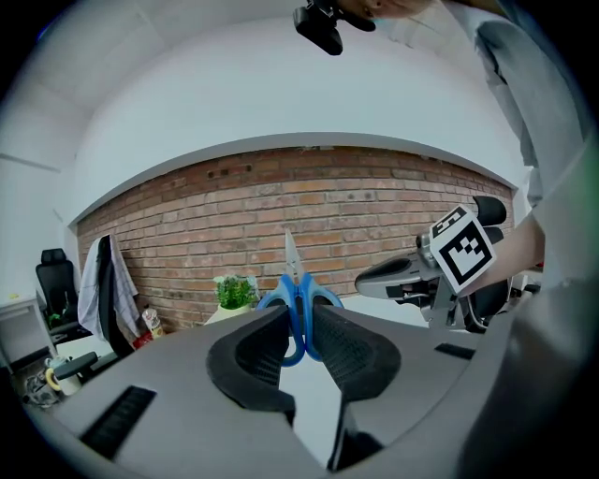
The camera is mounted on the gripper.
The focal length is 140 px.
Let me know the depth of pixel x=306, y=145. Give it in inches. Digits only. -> 22
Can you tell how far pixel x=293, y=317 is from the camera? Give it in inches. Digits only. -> 4
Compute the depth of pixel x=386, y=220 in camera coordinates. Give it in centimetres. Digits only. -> 62
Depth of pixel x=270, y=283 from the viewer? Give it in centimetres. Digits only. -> 60
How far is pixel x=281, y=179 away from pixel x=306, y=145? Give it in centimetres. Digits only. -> 19
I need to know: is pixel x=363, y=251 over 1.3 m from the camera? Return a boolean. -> False
